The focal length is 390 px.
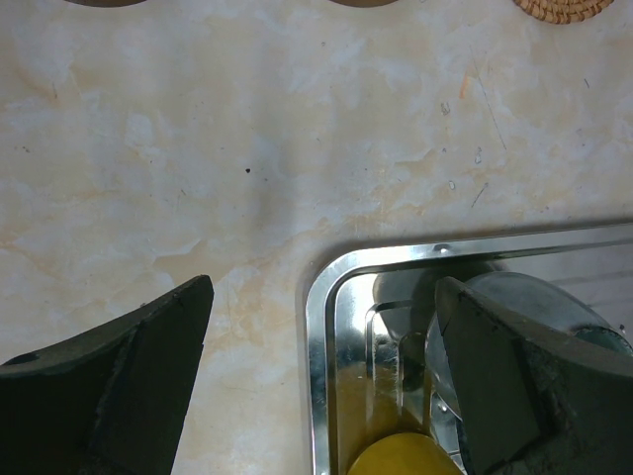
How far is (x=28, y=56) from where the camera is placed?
179 mm

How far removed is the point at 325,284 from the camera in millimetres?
229

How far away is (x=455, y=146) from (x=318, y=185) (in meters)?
0.090

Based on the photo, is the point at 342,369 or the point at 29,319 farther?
the point at 342,369

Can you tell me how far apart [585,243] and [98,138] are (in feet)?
1.042

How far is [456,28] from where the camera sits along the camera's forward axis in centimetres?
22.4

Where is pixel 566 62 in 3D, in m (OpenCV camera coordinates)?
(0.158, -0.113, 0.246)

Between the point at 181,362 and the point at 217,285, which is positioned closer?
the point at 181,362

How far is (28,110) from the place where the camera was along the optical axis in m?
0.184

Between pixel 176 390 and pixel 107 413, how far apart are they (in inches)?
1.47

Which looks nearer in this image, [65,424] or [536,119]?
[65,424]

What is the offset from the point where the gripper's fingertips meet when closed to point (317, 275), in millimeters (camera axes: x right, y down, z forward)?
(-3, 3, 79)

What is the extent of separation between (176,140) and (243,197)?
0.150 ft

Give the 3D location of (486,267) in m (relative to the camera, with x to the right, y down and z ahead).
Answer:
(0.112, 0.020, 0.263)

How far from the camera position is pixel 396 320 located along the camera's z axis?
10.06 inches

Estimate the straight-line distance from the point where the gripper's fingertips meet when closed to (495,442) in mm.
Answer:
75

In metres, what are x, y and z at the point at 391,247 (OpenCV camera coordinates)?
(0.042, 0.006, 0.235)

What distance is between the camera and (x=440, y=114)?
23.3 cm

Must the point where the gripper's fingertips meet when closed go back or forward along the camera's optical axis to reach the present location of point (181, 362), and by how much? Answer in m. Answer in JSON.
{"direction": "back", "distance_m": 0.030}

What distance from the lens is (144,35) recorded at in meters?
0.189

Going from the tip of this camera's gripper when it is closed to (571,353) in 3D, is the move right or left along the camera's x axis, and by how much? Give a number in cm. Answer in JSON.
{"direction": "right", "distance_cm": 4.9}

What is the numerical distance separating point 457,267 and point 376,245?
0.200 ft

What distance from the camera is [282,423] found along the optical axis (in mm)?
253

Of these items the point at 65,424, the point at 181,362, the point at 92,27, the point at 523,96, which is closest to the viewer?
the point at 65,424

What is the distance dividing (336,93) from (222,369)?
6.95 inches

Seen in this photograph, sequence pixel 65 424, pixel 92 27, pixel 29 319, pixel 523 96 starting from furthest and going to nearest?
pixel 523 96, pixel 29 319, pixel 92 27, pixel 65 424

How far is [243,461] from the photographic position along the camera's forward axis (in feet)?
0.829
